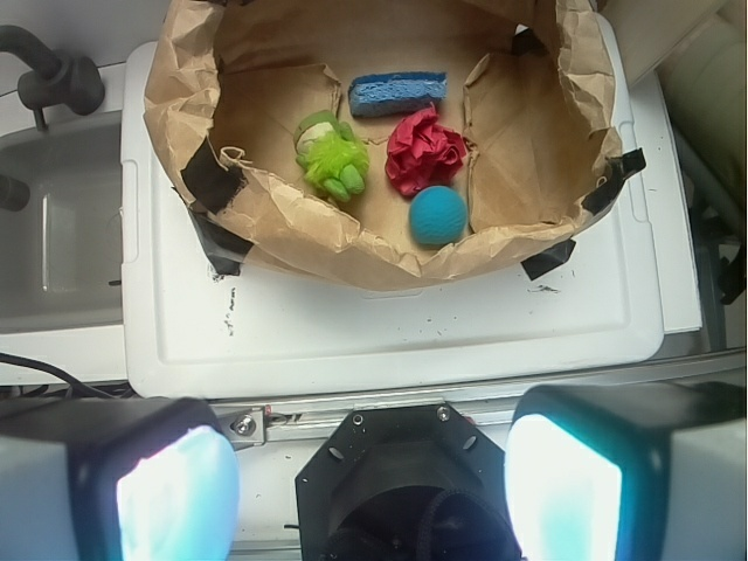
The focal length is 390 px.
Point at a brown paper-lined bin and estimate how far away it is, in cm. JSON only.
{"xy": [188, 81], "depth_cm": 19.3}
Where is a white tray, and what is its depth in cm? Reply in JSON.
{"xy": [387, 326], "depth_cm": 28.9}
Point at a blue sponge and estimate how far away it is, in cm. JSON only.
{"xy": [396, 94], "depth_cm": 27.2}
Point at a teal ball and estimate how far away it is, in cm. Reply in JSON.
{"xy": [438, 214], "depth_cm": 26.5}
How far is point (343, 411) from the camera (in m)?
0.28
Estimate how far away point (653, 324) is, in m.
0.28
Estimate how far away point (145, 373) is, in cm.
29.1
